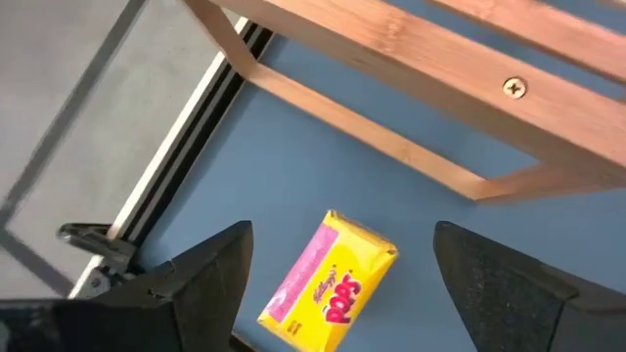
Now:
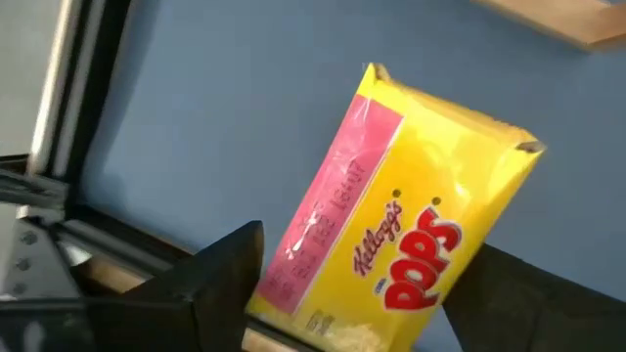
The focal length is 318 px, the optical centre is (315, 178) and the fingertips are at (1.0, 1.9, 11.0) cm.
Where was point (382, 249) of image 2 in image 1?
[326, 291]
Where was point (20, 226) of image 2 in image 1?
[92, 273]
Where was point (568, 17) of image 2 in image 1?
[461, 183]
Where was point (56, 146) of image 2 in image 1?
[133, 224]
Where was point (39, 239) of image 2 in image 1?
[102, 283]
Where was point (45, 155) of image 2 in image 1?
[125, 229]
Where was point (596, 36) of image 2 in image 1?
[478, 196]
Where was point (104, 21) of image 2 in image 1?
[180, 166]
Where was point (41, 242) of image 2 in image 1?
[103, 285]
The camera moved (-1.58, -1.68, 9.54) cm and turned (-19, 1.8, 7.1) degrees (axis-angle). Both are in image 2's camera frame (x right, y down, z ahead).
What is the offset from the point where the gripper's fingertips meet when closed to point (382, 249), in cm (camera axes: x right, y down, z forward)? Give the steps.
Match in image 1: (326, 291)
Lens distortion: small
With the camera's turn undone = (326, 291) rotated by (19, -1.8, -7.1) degrees = (322, 180)
Disparity in y = 180 − 249 = -69 px
Pixels from centre = 180 − 178 = 2 px
Depth = (focal length × move down − pixels from centre × move ahead) ÷ disparity = (318 × (-1.68) − 2 × 9.54) ÷ (-69) = (-534.24 − 19.08) ÷ (-69) = -553.32 ÷ (-69) = 8.0 cm
Right of the camera = (x − centre x) × depth ÷ focal length = (382 − 315) × 8.0 ÷ 318 = 1.7 cm
Down from the camera = (y − centre y) × depth ÷ focal length = (249 − 178) × 8.0 ÷ 318 = 1.8 cm
Offset = (right, down, depth) − fingertips = (1.7, 1.8, 8.0) − (1.0, 1.9, 11.0) = (0.7, -0.1, -3.0) cm
Between the fingers? maybe
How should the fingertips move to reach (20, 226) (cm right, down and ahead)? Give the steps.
Match in image 1: (92, 273)
Lens distortion: small
With the camera's turn undone = (92, 273) rotated by (19, -1.8, -7.1) degrees = (96, 192)
Disparity in x = 96 − 20 = 76 px
Pixels from centre = 96 − 315 = -219 px
Depth = (focal length × move right − pixels from centre × move ahead) ÷ disparity = (318 × (-1.58) − (-219) × 9.54) ÷ 76 = (-502.44 − (-2089.26)) ÷ 76 = 1586.82 ÷ 76 = 20.9 cm
Right of the camera ≈ -19.7 cm
Down from the camera ≈ 3.2 cm
Offset = (right, down, depth) − fingertips = (-19.7, 3.2, 20.9) − (1.0, 1.9, 11.0) = (-20.7, 1.3, 9.9) cm
Between the fingers? no
